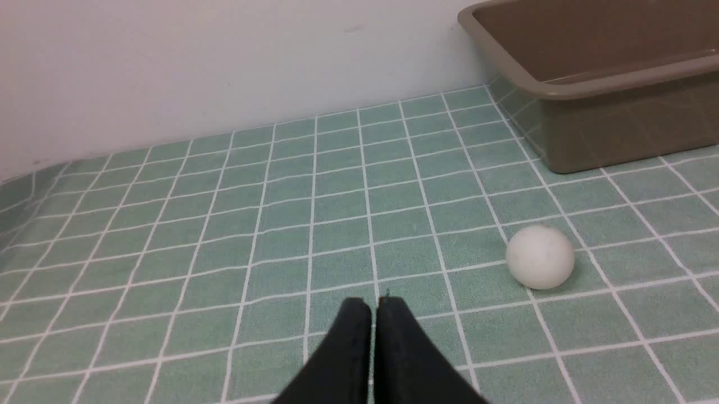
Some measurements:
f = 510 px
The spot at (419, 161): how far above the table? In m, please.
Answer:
0.000
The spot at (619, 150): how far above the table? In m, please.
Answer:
0.018
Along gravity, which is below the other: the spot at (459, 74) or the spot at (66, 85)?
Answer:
spot at (459, 74)
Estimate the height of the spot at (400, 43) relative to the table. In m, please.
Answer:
0.062
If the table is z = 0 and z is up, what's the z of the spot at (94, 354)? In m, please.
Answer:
0.000
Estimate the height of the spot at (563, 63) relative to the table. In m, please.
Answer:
0.020
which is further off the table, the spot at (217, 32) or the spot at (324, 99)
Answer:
spot at (217, 32)
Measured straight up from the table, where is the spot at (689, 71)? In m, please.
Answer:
0.086
